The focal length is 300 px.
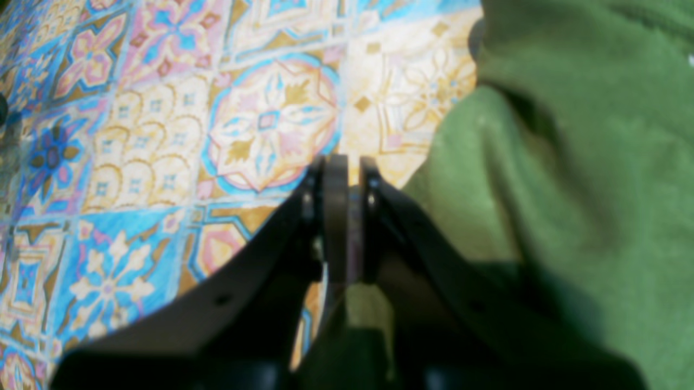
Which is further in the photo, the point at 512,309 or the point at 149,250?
the point at 149,250

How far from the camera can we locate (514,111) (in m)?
0.112

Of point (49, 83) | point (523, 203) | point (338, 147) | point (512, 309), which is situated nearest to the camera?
point (512, 309)

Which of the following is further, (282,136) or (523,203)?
(282,136)

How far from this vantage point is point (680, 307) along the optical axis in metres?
0.088

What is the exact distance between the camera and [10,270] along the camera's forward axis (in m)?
0.205

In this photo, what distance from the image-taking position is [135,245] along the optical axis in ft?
0.562

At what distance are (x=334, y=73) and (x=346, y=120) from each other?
30 millimetres

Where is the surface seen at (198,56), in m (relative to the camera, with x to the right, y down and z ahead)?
(-0.098, -0.092, 0.195)

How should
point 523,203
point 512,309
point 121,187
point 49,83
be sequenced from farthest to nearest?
point 49,83 → point 121,187 → point 523,203 → point 512,309

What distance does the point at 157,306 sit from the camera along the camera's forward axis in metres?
0.155

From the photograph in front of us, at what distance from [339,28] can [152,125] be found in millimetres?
134

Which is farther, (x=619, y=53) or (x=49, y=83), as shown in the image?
(x=49, y=83)

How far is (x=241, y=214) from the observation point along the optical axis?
15.3 centimetres

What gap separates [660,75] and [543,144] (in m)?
0.050

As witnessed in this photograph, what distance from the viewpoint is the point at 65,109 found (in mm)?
230

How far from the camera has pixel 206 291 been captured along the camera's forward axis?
6.0cm

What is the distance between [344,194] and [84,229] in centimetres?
19.5

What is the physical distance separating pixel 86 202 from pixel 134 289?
0.261ft

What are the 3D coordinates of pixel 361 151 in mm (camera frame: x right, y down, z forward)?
(7, -21, 141)

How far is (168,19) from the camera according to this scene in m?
0.216

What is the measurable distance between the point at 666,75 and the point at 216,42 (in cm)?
22.7

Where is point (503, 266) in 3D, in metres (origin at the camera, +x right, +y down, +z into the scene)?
(0.054, 0.024, 0.101)
